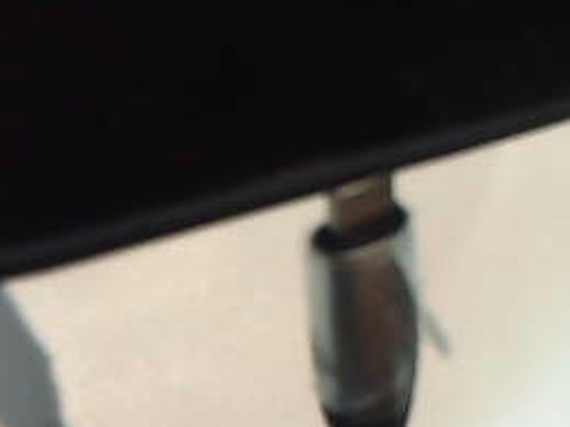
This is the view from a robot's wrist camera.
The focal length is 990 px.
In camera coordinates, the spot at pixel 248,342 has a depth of 175 mm.
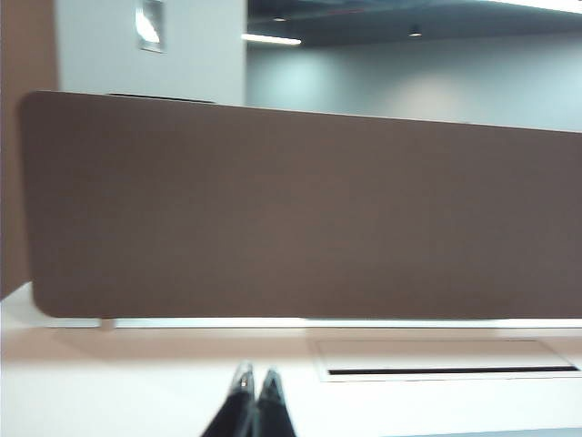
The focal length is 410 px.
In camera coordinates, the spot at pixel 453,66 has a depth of 3457 mm.
